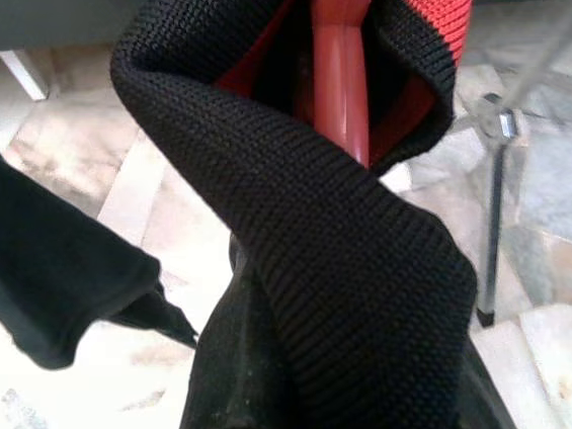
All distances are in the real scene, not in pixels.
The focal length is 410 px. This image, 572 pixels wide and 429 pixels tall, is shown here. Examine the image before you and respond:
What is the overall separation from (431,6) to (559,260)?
93.2cm

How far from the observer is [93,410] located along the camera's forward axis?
2.288 ft

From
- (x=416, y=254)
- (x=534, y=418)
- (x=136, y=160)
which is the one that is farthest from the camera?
(x=136, y=160)

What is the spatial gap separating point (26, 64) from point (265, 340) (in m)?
1.210

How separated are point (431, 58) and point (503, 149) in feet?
2.051

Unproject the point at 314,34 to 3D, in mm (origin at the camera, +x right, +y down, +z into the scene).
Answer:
(5, -33, 75)

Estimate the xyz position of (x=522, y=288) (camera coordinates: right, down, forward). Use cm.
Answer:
(46.2, 14.5, 79.7)

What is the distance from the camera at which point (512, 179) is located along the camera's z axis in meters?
0.926

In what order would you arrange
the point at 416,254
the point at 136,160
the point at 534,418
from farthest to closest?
the point at 136,160 > the point at 534,418 > the point at 416,254

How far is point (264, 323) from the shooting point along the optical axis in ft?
0.199

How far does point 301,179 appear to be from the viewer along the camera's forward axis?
5.4 centimetres

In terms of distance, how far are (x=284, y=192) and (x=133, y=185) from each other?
95.5 cm

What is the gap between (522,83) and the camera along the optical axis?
1.799 ft

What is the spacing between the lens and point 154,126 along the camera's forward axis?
0.209 ft

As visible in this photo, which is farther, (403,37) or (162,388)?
(162,388)

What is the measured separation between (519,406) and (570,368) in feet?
0.401

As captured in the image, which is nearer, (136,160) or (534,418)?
(534,418)

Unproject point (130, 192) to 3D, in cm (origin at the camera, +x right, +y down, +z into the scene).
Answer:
(-35.6, -5.0, 93.0)

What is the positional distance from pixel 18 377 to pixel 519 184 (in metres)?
1.084

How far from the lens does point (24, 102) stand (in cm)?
108.6

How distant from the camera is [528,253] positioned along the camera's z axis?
834 millimetres

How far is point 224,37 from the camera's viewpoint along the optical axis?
0.210 feet
